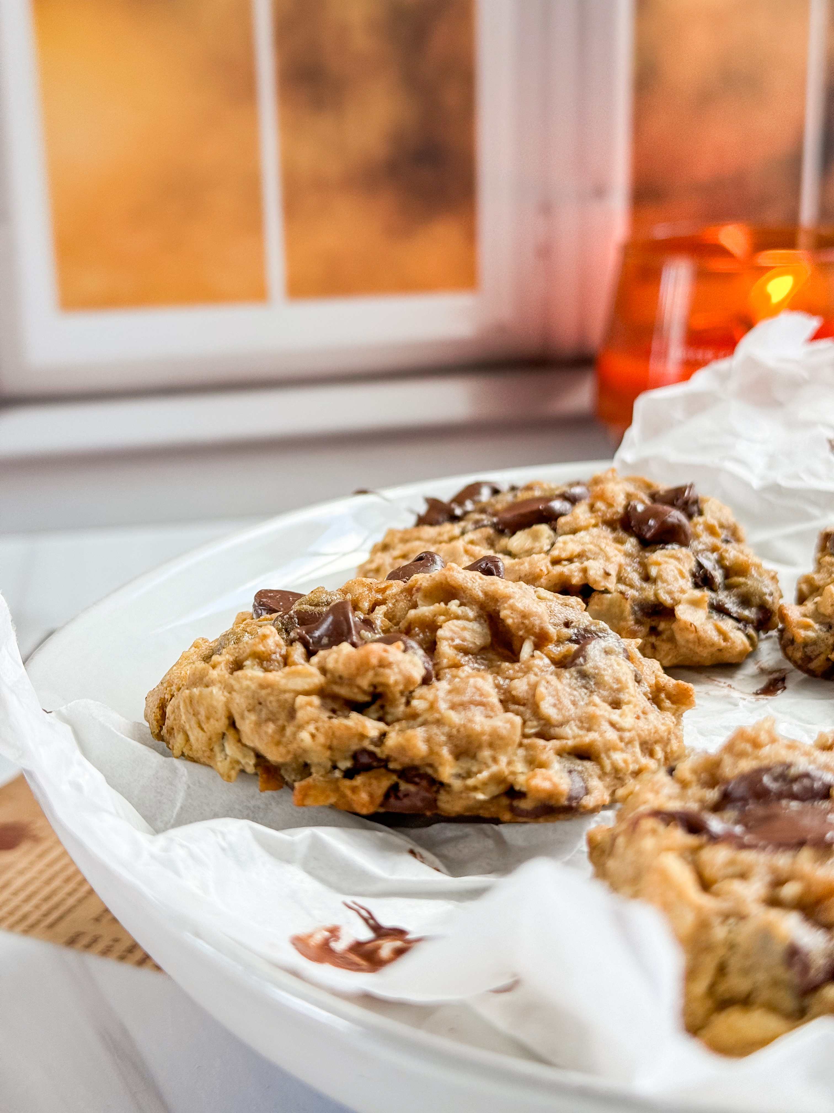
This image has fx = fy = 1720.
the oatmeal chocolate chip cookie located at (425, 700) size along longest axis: 3 in.
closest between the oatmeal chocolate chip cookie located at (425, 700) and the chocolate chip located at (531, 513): The oatmeal chocolate chip cookie.
